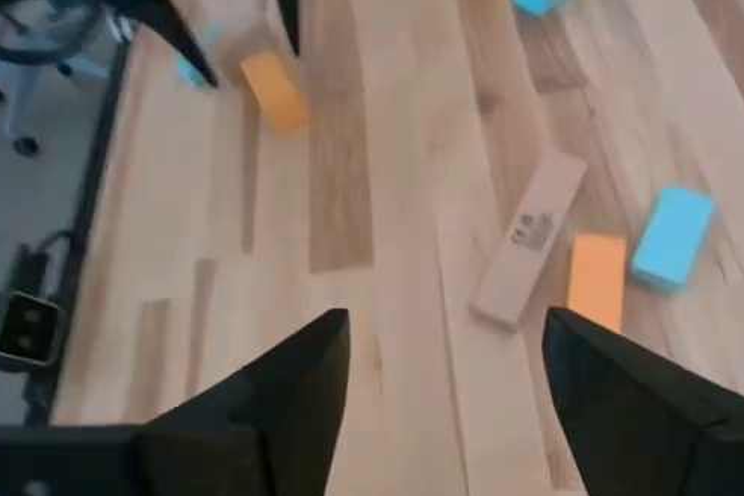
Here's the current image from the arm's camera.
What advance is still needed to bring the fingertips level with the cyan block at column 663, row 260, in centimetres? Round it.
Approximately 16 centimetres.
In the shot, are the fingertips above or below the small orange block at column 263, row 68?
Below.
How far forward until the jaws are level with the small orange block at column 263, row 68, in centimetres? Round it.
Approximately 32 centimetres.
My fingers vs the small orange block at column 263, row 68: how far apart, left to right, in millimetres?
122 millimetres to the left.
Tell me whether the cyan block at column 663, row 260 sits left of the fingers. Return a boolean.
False
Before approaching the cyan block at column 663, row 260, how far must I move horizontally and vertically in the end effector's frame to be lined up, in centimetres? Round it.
14 centimetres to the right; 5 centimetres down.
